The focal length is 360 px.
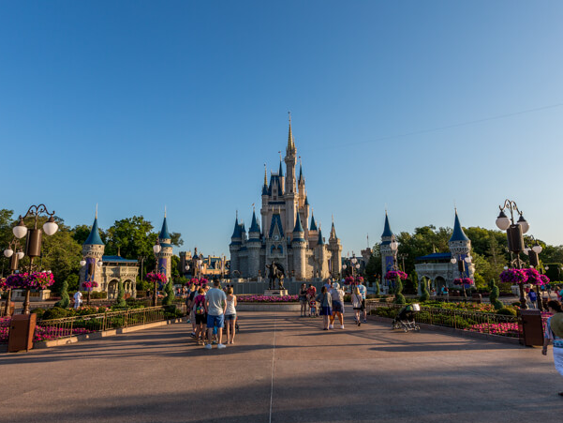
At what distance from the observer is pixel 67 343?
11440mm

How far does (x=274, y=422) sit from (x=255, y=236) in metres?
72.2

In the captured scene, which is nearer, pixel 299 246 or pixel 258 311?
pixel 258 311

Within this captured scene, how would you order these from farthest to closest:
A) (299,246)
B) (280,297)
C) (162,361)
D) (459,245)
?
(299,246) → (459,245) → (280,297) → (162,361)

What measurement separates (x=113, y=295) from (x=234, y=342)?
4449 centimetres

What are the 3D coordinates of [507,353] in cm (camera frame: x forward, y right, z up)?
(914, 582, -366)

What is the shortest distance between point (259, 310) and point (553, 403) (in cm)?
2116

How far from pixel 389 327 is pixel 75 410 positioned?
40.0 ft

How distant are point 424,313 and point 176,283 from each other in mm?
47397

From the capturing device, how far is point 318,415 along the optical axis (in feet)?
16.6

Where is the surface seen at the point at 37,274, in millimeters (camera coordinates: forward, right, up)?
(14498, -9795, -2557)

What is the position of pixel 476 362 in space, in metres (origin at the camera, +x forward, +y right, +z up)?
(8.14, 4.47, -3.47)

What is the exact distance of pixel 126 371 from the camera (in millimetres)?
7647

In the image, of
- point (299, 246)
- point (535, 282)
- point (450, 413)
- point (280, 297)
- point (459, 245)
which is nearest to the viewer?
point (450, 413)

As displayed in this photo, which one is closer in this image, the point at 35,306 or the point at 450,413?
the point at 450,413

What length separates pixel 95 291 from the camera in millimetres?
46071

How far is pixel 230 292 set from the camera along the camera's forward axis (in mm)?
10797

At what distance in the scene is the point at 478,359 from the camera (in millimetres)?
8438

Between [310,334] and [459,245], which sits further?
[459,245]

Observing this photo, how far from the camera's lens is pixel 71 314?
1432cm

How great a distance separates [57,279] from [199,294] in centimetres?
4550

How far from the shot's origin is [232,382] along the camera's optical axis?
672 centimetres

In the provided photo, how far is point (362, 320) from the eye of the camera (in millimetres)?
17577
